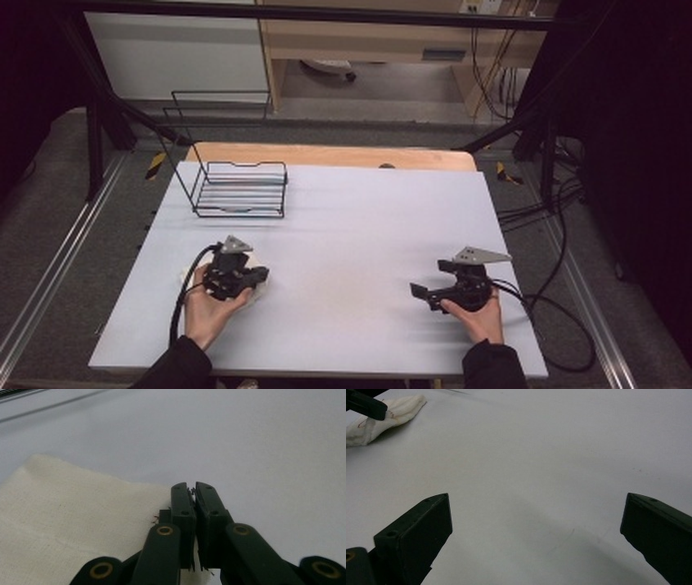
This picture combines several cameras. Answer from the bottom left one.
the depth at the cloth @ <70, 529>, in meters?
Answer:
0.130
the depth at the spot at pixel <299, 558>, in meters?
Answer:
0.143
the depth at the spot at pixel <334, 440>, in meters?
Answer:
0.195
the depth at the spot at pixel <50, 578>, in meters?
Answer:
0.115
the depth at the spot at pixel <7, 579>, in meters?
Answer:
0.112
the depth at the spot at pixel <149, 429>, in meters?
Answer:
0.171
